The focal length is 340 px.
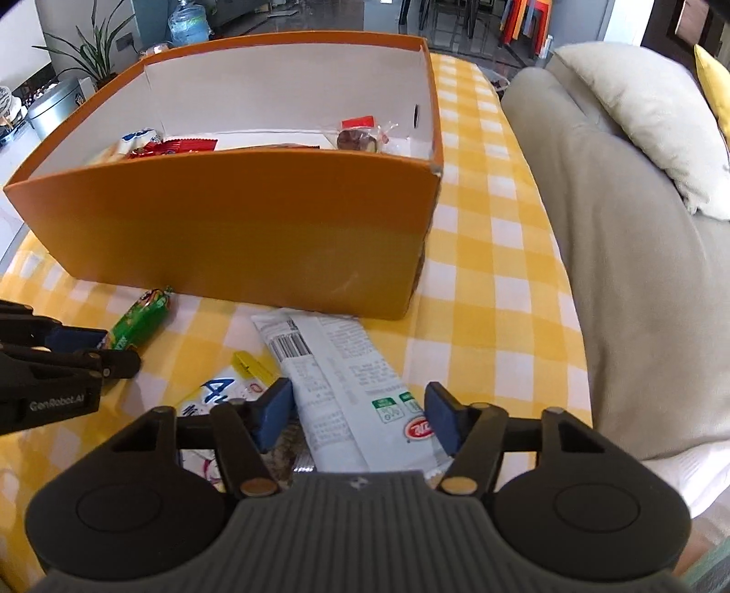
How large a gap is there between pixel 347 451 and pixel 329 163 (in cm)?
10.9

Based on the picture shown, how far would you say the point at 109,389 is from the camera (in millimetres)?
181

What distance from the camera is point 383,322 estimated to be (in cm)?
21.1

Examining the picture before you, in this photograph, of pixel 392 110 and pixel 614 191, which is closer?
pixel 392 110

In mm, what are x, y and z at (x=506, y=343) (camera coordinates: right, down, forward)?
(93, 22, 205)

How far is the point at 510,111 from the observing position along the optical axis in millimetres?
633

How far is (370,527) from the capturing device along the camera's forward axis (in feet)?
0.15

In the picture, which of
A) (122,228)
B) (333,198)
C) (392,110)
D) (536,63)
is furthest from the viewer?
(536,63)

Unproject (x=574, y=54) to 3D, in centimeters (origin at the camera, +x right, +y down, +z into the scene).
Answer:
(39.5, -46.9, 40.3)

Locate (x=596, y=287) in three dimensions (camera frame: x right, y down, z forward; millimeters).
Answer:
(290, -26, 348)

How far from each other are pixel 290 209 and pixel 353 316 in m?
0.09

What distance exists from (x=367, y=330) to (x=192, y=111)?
1.016ft

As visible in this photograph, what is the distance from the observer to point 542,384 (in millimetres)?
190

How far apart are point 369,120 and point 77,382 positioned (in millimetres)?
274

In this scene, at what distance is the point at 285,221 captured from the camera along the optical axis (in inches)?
5.76

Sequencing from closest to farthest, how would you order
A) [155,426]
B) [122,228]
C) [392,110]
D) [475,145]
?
1. [155,426]
2. [122,228]
3. [392,110]
4. [475,145]

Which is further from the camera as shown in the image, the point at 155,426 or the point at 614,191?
the point at 614,191

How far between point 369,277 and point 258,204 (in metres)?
0.07

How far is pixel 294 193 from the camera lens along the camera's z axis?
0.436 feet

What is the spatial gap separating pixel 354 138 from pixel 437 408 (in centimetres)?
22.6

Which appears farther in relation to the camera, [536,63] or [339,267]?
[536,63]

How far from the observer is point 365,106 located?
289 millimetres

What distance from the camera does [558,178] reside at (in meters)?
0.45
